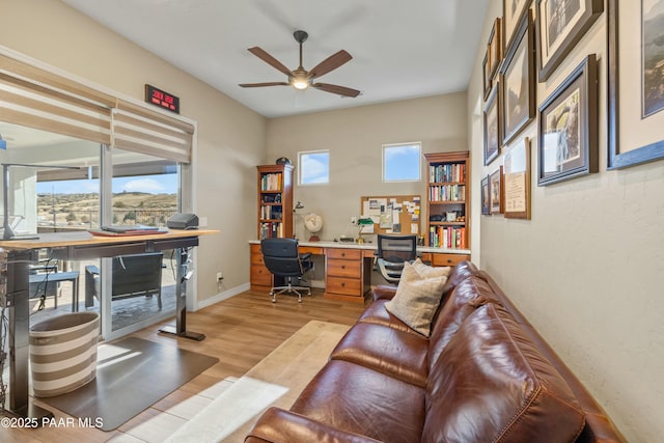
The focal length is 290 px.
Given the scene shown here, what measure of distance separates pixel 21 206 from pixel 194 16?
7.02 feet

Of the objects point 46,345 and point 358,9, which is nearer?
point 46,345

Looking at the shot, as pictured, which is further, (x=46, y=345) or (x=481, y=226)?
(x=481, y=226)

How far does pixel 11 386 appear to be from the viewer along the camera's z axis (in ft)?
5.62

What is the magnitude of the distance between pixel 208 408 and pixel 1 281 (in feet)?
4.58

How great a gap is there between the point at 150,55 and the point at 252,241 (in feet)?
9.09

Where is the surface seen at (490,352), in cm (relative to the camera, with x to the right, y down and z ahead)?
(48, 39, 87)

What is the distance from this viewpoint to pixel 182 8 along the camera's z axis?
97.3 inches

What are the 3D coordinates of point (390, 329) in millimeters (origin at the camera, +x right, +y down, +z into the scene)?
(389, 717, 1907)

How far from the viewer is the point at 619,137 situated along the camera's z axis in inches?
28.3

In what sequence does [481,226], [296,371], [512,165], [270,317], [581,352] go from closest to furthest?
[581,352], [512,165], [296,371], [481,226], [270,317]

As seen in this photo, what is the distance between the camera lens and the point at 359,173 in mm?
4648

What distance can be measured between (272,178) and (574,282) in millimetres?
4377

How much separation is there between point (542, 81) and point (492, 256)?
1.45m

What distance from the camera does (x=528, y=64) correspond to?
1.35m

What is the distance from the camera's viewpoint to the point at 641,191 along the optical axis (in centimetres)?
66

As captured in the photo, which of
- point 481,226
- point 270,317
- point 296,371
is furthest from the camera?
point 270,317

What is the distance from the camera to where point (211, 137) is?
3.94 m

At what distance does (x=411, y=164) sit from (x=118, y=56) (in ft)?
12.3

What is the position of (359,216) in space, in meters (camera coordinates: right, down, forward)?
(0.44, -0.08, 4.62)

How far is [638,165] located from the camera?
26.1 inches

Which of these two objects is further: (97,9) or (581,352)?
(97,9)

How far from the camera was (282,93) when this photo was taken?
4.13 metres
